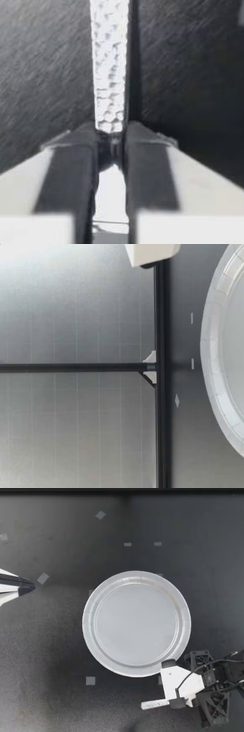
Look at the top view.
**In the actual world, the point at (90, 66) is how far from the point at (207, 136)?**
approx 3.6 cm

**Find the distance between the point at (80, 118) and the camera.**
That's 14.4 cm.

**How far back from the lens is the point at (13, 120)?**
Maybe 14.6 cm.

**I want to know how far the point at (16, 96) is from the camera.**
It's roughly 14.4 cm from the lens.

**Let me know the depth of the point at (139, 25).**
I'd say 13.6 cm.

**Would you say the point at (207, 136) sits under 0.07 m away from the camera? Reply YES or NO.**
NO

